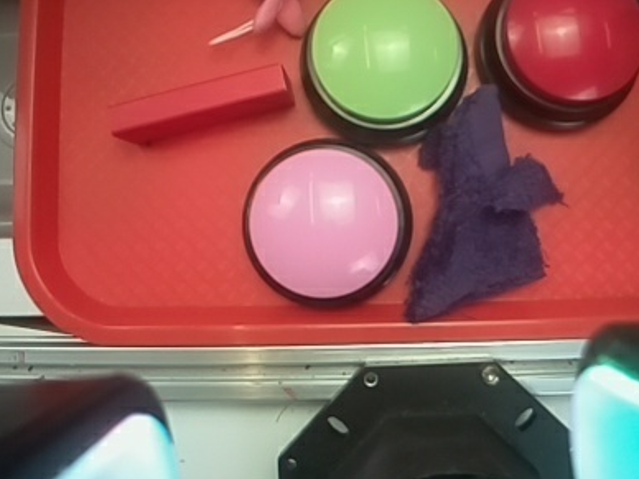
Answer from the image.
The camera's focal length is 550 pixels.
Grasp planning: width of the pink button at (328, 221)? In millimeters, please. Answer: 81
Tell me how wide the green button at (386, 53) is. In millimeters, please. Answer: 80
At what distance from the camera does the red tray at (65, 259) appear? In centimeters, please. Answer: 28.3
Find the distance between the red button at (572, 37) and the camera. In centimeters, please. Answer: 26.2
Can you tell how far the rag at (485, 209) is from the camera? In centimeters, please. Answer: 26.4
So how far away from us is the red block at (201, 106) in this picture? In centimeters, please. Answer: 26.1
